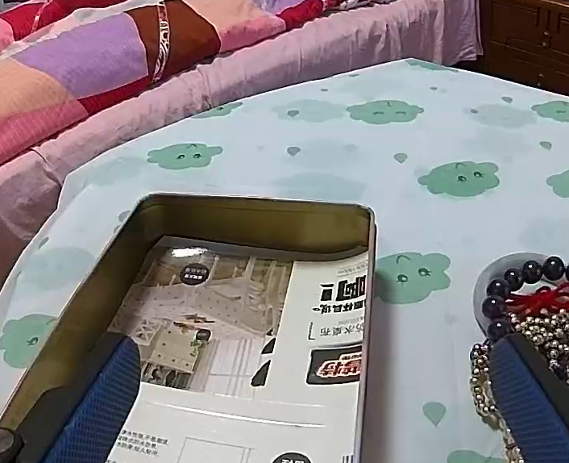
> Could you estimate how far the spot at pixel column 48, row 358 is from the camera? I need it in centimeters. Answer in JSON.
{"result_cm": 21.3}
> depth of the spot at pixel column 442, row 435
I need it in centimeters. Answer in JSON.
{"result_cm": 21.3}
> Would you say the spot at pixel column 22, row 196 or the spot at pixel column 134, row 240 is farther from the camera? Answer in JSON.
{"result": "spot at pixel column 22, row 196"}
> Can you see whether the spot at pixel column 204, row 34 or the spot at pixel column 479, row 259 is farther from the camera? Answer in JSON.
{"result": "spot at pixel column 204, row 34"}
